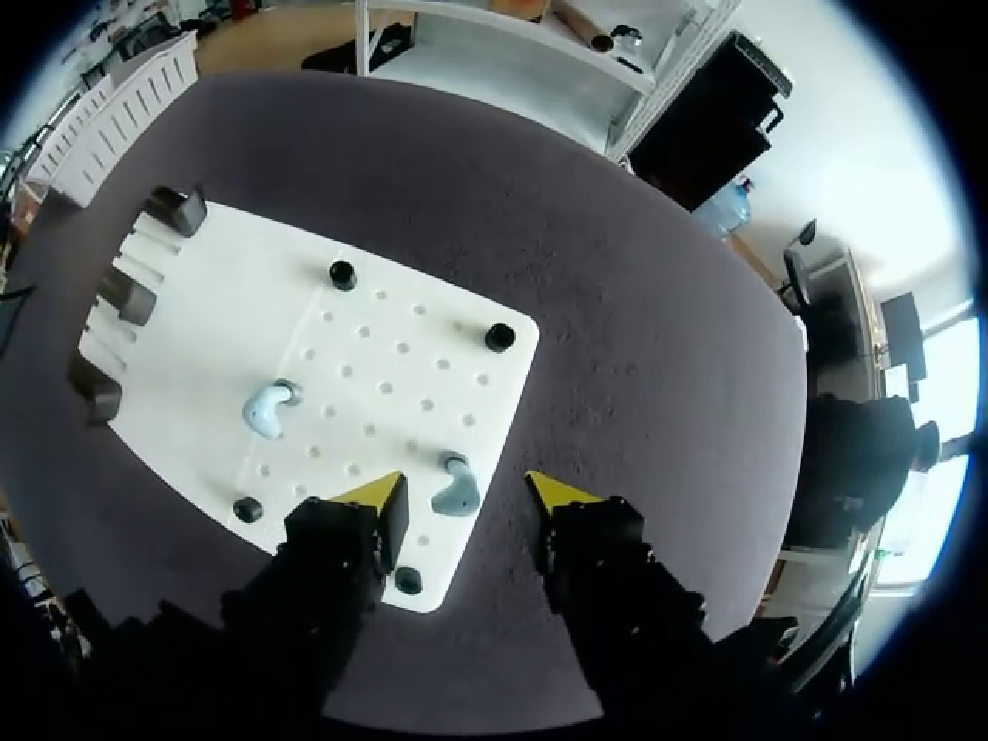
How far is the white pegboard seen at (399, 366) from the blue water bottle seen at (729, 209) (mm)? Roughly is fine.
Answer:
1611 millimetres
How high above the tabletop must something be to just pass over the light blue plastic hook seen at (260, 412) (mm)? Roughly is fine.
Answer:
42 millimetres
